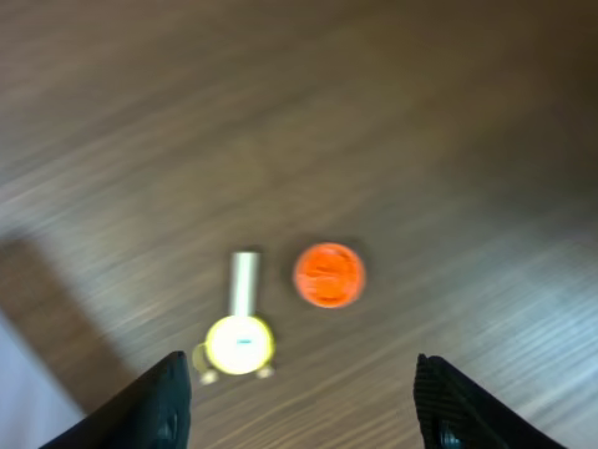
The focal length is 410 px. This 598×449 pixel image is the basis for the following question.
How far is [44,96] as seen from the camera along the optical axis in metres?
0.34

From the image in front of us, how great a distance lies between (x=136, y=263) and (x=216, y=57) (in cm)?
18.4

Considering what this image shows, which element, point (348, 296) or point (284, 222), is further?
point (284, 222)

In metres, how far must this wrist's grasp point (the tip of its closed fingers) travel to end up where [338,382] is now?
0.27

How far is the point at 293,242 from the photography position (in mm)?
342

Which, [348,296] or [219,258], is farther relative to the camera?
[219,258]

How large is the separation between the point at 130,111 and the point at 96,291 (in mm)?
150

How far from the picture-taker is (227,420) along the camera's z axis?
0.34 m

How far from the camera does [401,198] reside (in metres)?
0.35

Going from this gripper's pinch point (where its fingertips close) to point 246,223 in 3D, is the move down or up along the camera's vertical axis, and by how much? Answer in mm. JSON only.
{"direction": "up", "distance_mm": 35}

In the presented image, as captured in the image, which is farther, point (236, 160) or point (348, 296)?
point (236, 160)

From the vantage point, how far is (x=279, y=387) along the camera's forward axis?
1.120 feet

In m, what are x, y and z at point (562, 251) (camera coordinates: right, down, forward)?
(0.237, 0.024, 0.352)

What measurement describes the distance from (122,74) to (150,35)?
0.04 metres

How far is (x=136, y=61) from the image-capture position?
1.107ft

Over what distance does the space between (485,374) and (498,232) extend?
0.413 ft

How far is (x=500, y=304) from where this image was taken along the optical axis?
350 mm

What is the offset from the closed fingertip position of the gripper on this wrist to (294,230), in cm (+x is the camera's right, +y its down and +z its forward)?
(-0.6, -3.0, 24.8)

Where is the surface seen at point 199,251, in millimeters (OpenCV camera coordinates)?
(-82, 22, 339)

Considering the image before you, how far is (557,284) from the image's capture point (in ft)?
1.15

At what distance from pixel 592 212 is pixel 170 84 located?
0.39 metres

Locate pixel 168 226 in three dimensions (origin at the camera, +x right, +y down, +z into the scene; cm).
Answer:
(-10.8, 0.2, 33.8)

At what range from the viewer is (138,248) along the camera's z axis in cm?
33.8

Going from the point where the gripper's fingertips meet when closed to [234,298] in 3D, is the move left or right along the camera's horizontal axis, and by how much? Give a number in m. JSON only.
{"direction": "left", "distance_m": 0.054}

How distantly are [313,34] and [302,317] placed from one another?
24.1cm
